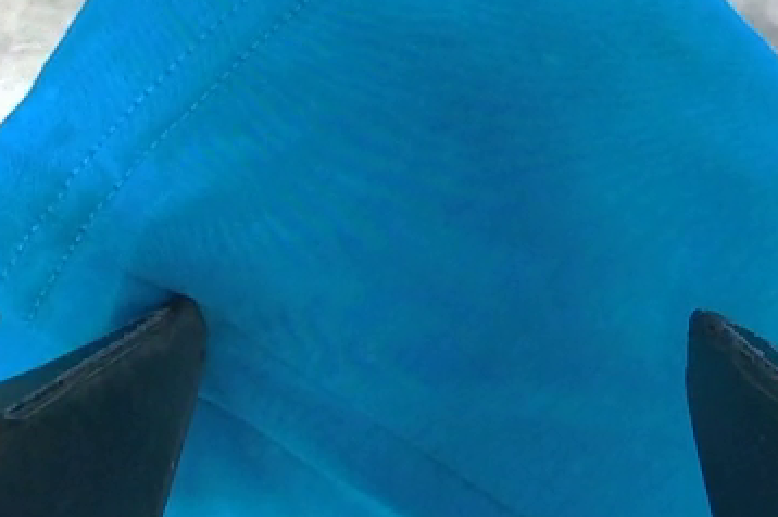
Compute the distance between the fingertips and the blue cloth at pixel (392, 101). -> 4 centimetres
